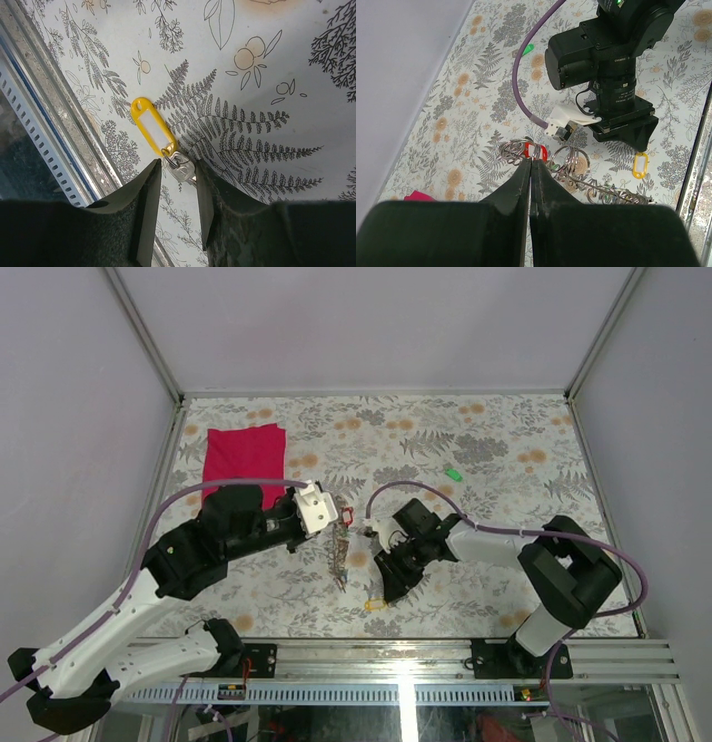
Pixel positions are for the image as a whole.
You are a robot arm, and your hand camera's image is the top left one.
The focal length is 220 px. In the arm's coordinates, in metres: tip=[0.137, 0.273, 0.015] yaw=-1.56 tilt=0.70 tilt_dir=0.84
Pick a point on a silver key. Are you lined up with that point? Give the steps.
Silver key: pixel (182, 169)
Going straight down, the gripper lands at: (184, 158)
Gap right in the image: about -0.002 m
Gap up in the image: about -0.011 m
Image right, in the arm's axes = (cos(yaw), sin(yaw)) = (cos(-1.56), sin(-1.56)) = (0.011, -1.000)
Image up, in the arm's axes = (-sin(yaw), cos(yaw)) = (1.000, 0.011)
Move = gap right * image right + gap up * image up = -0.002 * (0.011, -1.000) + (-0.011) * (1.000, 0.011) = (-0.011, 0.002) m
New position = tip + move = (0.137, 0.273) + (-0.011, 0.002) = (0.126, 0.275) m
Distance to move = sqrt((-0.011)^2 + 0.002^2) = 0.011 m
Lined up (within 0.02 m)? 0.011 < 0.02, so yes
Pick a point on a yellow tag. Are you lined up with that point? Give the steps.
Yellow tag: pixel (149, 123)
Going straight down, the gripper lands at: (184, 158)
Gap right in the image: about -0.030 m
Gap up in the image: about 0.020 m
Image right, in the arm's axes = (cos(yaw), sin(yaw)) = (cos(-1.56), sin(-1.56)) = (0.011, -1.000)
Image up, in the arm's axes = (-sin(yaw), cos(yaw)) = (1.000, 0.011)
Move = gap right * image right + gap up * image up = -0.030 * (0.011, -1.000) + 0.020 * (1.000, 0.011) = (0.020, 0.030) m
New position = tip + move = (0.137, 0.273) + (0.020, 0.030) = (0.157, 0.303) m
Distance to move = sqrt(0.020^2 + 0.030^2) = 0.036 m
Lined up (within 0.02 m)? 0.036 >= 0.02, so no
